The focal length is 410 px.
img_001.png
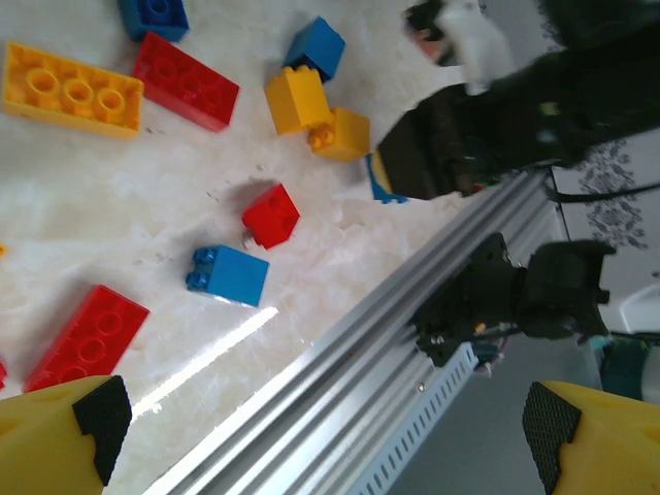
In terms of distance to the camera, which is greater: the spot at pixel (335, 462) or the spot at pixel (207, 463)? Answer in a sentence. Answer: The spot at pixel (335, 462) is further.
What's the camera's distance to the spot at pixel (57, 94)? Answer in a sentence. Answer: I'd estimate 8 inches.
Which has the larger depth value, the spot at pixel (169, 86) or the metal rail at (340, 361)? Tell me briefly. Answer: the metal rail at (340, 361)
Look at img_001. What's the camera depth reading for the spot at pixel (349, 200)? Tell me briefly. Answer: 15 inches, roughly.
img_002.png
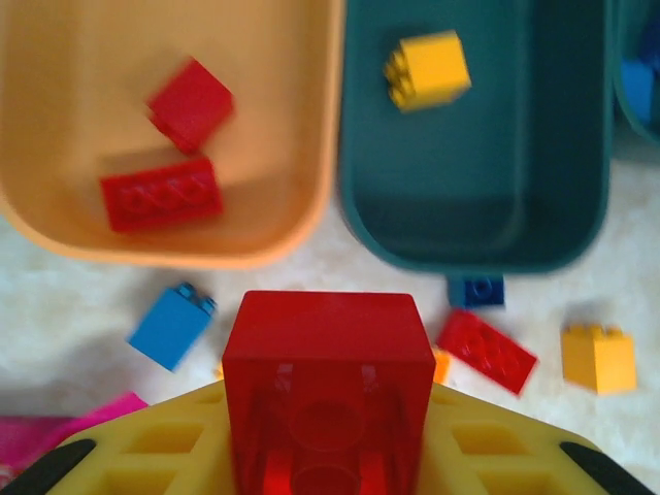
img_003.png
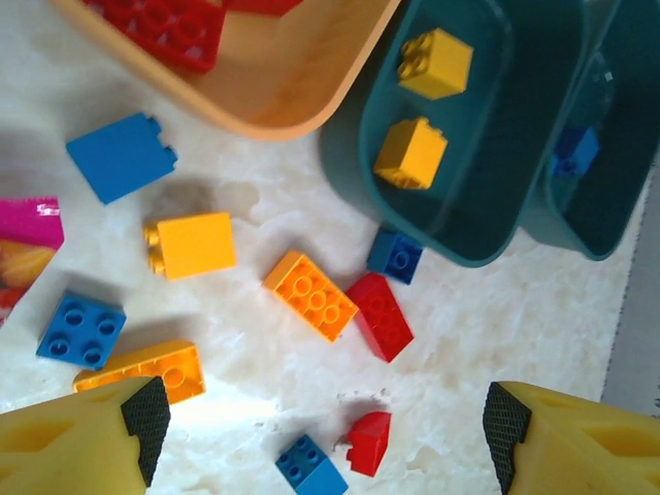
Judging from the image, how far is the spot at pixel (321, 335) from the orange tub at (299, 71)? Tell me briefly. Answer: About 7 inches, straight-line.
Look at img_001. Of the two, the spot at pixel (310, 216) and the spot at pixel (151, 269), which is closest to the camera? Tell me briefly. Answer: The spot at pixel (151, 269).
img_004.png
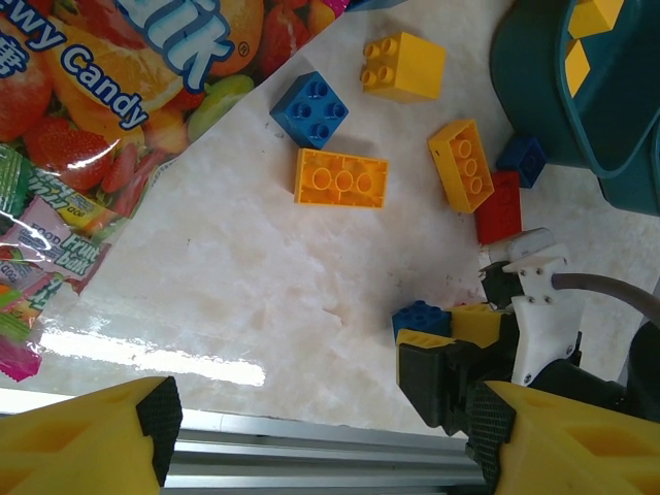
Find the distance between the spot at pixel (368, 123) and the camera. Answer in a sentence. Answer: Its depth is about 11 inches.
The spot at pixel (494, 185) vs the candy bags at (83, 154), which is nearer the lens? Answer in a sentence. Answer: I'd say the candy bags at (83, 154).
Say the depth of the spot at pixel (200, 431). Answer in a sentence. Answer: It's about 10 inches away.
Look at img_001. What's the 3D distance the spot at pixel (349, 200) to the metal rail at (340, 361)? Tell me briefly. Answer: ~6 inches
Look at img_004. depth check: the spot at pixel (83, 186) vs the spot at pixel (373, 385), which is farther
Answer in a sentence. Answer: I'd go with the spot at pixel (373, 385).
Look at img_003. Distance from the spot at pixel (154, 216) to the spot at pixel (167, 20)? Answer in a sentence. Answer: I get 4 inches.
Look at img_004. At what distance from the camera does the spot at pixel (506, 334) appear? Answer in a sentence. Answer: I'd say 11 inches.
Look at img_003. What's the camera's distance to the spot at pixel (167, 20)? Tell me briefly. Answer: Estimated at 8 inches.
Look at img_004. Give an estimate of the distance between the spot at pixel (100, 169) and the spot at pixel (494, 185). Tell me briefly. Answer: Roughly 11 inches in a straight line.
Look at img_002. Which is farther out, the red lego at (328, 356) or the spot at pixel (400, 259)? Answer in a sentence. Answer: The more distant is the spot at pixel (400, 259).
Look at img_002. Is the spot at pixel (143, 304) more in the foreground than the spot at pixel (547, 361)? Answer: Yes
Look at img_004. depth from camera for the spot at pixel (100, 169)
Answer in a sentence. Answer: It's 6 inches away.
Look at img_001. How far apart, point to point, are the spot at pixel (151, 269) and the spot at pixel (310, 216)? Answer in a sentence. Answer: The distance is about 5 inches.
